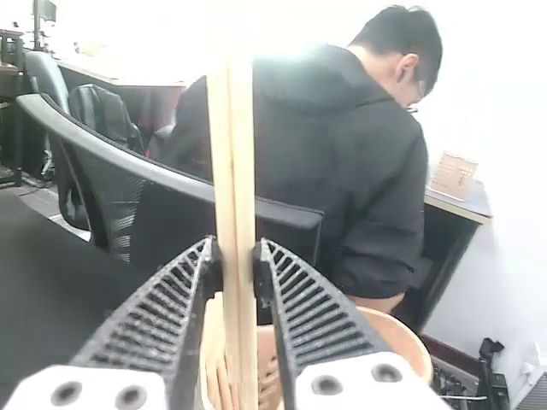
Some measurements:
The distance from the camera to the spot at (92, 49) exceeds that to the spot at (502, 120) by 1.2 ft.
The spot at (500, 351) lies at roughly 5.0 ft from the camera.
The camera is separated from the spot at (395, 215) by 1.9 ft.
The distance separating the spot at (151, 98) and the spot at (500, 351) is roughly 5.6 ft.
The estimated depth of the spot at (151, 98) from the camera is 5.2 ft.
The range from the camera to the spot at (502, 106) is 4.5 ft.
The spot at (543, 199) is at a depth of 4.5 ft.
